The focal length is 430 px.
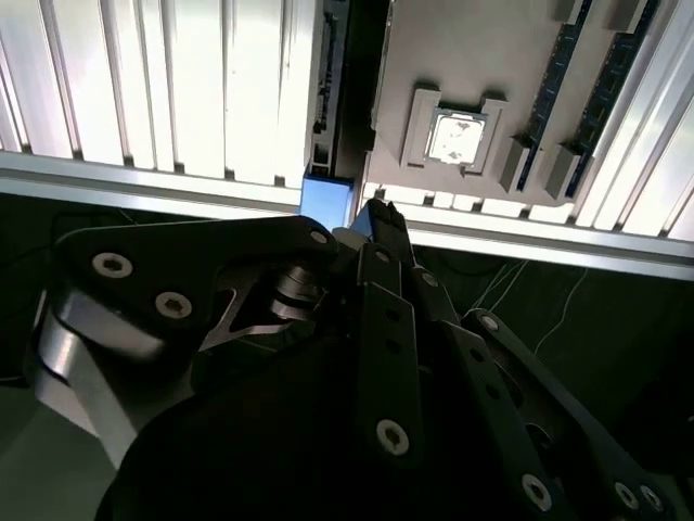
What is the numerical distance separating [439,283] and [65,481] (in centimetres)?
182.9

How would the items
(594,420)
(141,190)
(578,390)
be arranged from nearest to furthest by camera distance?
(594,420), (141,190), (578,390)

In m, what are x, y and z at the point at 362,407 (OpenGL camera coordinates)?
(0.003, -0.023, -0.067)

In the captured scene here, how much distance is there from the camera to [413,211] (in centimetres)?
35.1

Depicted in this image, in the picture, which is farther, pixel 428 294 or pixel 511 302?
pixel 511 302

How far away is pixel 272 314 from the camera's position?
11.1cm

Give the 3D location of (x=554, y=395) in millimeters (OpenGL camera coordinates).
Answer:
(50, -33, -101)

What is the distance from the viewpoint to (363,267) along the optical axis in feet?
0.369

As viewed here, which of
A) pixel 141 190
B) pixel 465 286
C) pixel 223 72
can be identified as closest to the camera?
pixel 223 72

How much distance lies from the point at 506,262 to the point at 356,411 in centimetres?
140.1

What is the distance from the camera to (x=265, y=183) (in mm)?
343

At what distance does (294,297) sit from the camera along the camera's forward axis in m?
0.112

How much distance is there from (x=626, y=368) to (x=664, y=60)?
5.546 ft

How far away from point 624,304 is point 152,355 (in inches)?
67.45

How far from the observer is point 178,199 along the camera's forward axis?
0.350m

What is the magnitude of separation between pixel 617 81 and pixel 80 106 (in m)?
0.371

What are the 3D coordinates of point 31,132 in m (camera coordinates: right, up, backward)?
(-0.240, 0.096, -0.325)

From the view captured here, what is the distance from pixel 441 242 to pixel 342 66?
235 mm

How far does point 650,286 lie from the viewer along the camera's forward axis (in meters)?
1.424

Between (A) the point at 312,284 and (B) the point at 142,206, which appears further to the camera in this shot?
(B) the point at 142,206

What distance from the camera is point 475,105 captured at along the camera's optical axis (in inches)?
11.71

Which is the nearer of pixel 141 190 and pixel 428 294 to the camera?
pixel 428 294

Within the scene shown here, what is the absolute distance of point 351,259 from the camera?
12.6 cm
